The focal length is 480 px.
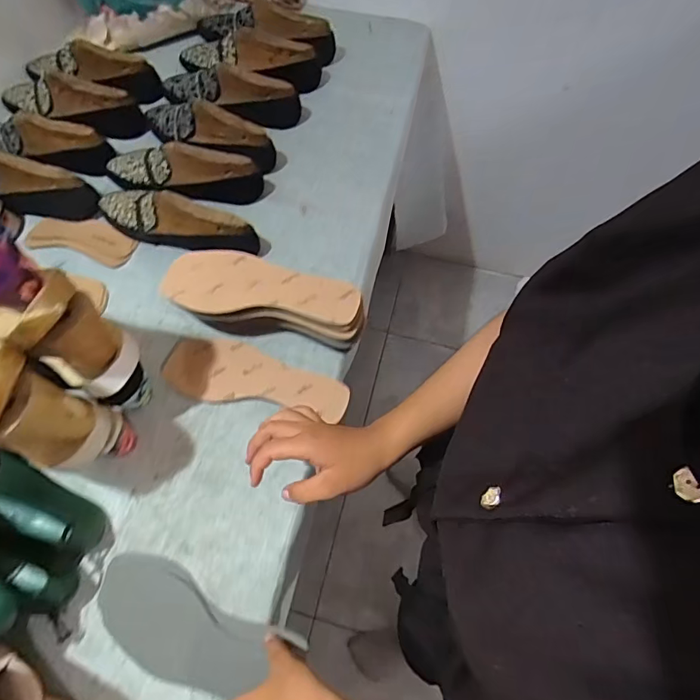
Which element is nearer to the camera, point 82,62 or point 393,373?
point 82,62

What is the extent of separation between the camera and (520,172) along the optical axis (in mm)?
1152

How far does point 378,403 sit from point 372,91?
0.87 meters

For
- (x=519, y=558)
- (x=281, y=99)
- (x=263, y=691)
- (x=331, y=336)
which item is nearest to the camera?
(x=519, y=558)

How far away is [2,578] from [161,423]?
21.8 cm

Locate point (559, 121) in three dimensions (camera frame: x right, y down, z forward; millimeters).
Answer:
(460, -504, 1046)

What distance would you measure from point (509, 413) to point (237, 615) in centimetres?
40.2

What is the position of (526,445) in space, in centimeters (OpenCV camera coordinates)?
(10.2, 5.5, 27.9)

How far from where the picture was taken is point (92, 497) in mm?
573

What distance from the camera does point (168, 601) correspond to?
58.3 centimetres

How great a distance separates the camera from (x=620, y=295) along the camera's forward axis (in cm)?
26.3

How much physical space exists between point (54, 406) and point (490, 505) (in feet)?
1.21

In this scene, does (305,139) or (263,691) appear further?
(305,139)

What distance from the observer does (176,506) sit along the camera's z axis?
22.38 inches

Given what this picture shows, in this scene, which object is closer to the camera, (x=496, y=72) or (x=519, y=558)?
(x=519, y=558)

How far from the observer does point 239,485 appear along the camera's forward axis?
1.895 ft

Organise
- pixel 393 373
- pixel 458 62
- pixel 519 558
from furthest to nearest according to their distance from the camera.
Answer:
1. pixel 393 373
2. pixel 458 62
3. pixel 519 558

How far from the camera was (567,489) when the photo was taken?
241 mm

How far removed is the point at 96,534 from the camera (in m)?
0.55

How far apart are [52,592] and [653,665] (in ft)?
1.73

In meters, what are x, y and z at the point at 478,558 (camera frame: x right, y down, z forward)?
(0.075, 0.121, 0.281)

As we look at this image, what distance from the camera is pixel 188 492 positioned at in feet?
1.89

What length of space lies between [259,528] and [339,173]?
1.808ft
